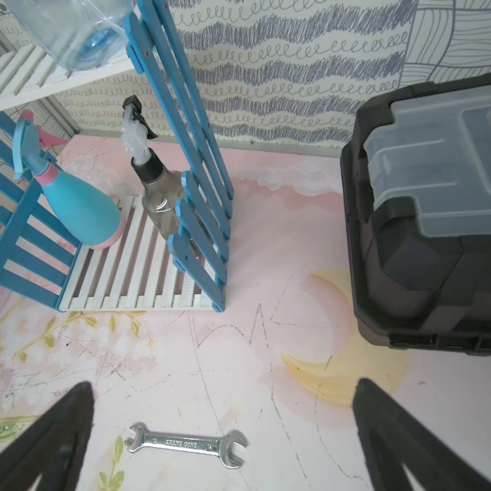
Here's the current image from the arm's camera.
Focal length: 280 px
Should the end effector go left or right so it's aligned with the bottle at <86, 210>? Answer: Left
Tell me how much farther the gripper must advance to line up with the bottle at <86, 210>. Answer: 0.341 metres
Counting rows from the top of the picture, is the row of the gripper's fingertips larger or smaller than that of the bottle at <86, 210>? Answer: Larger
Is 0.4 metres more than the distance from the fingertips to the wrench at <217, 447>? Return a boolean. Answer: True
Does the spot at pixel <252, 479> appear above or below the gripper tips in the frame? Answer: Below
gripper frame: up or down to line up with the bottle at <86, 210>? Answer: Down
